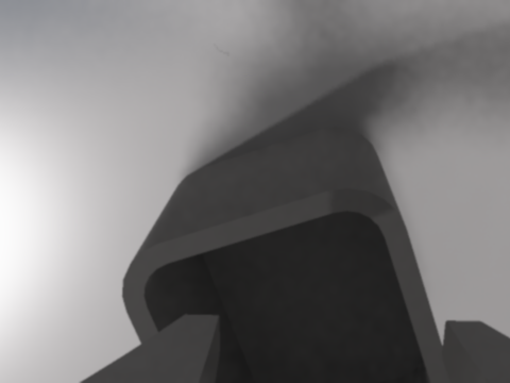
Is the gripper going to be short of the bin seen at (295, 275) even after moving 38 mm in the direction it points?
yes

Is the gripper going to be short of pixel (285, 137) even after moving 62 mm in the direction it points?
yes

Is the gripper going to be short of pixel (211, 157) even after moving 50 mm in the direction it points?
yes

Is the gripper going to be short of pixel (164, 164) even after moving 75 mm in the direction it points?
yes

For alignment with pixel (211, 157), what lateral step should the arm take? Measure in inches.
left: 1.4 in

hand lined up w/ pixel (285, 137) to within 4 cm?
yes

